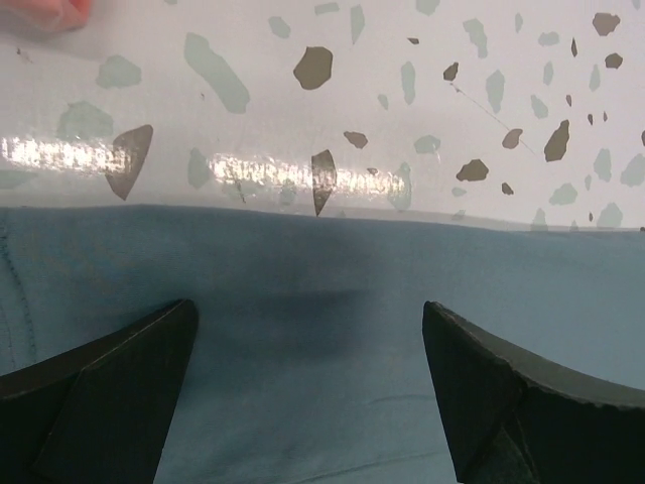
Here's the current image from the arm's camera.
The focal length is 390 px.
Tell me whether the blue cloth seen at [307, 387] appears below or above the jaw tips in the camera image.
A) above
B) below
B
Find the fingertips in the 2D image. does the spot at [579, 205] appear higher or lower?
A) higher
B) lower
A
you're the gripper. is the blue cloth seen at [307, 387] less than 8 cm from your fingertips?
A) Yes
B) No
A
